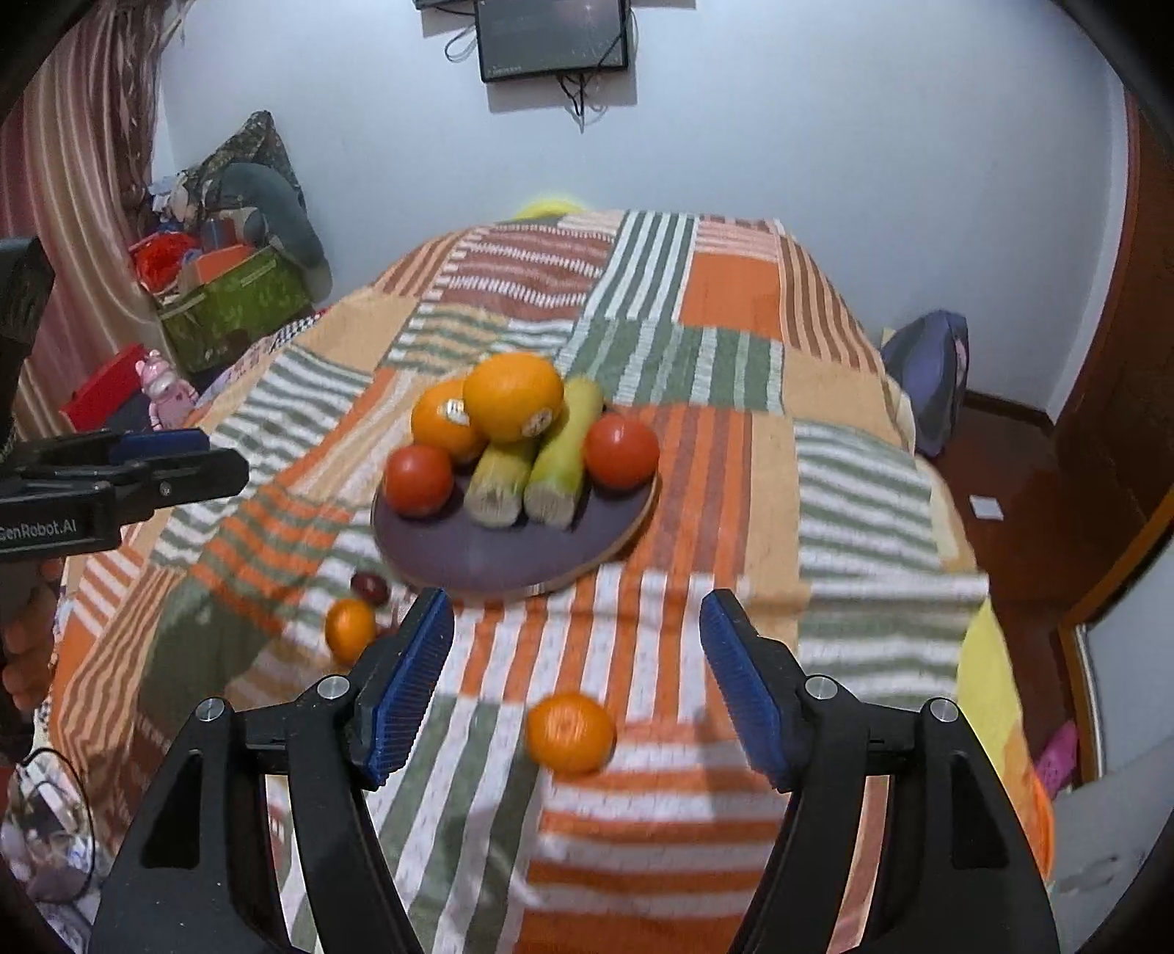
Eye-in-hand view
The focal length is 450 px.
Q1. If the arm drove the camera straight at either of the orange located at (569, 726) or the tomato located at (621, 452) at the same speed, which would leave less time to stop before impact?
(a) the tomato (b) the orange
A1. (b)

Q2. If a background remover erased everything farther away than the nearer of the tomato located at (621, 452) and the orange located at (569, 726), would the tomato located at (621, 452) be erased?
(a) no (b) yes
A2. (b)

